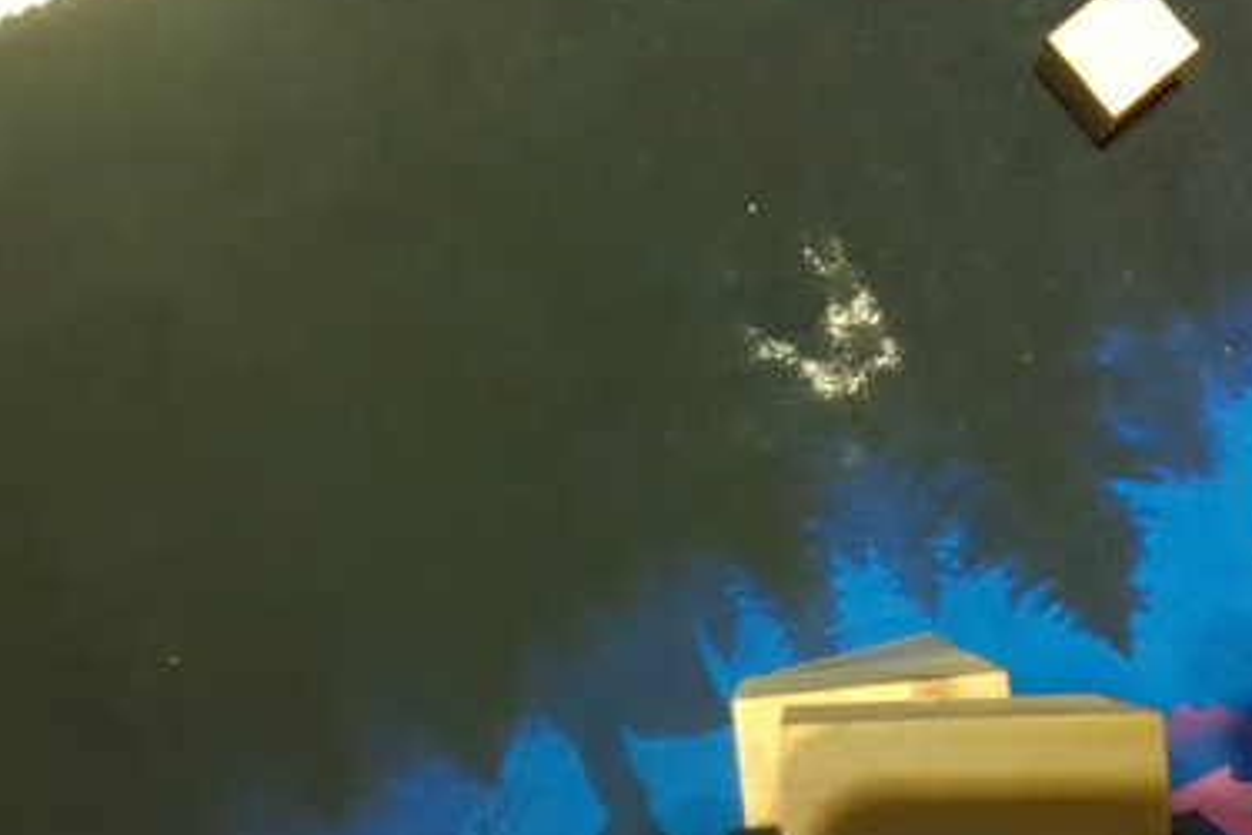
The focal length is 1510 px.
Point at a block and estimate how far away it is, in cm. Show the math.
Pixel: (1116, 51)
Endpoints: (1076, 10), (1150, 96)
Size in pixels = √((1150 − 1076)² + (96 − 10)²) = 113 px
True size ≈ 3.2 cm
Distance = focal length × true size ÷ size in pixels = 1510 × 3.2 ÷ 113 = 42.8 cm
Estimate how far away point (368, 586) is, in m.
0.47
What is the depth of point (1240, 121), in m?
0.45
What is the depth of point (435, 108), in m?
0.47
